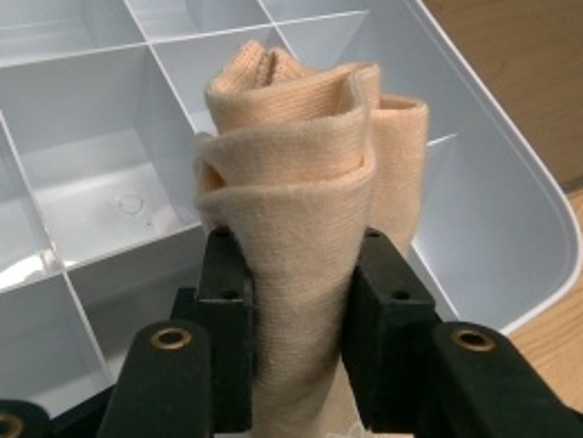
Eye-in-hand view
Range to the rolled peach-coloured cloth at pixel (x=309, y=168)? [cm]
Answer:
The rolled peach-coloured cloth at pixel (x=309, y=168) sits 7.9 cm from the camera.
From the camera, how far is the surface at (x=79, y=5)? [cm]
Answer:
Along the camera's viewing axis, the surface at (x=79, y=5) is 24.1 cm out.
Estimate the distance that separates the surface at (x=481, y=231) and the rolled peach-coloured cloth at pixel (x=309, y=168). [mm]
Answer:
The vector from the surface at (x=481, y=231) to the rolled peach-coloured cloth at pixel (x=309, y=168) has a length of 178 mm.
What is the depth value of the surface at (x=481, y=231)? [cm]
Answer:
From the viewpoint of this photo, the surface at (x=481, y=231) is 23.4 cm away.
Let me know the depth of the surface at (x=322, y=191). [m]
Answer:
Along the camera's viewing axis, the surface at (x=322, y=191) is 0.078 m out.
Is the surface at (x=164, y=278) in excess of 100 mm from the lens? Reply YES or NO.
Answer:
YES
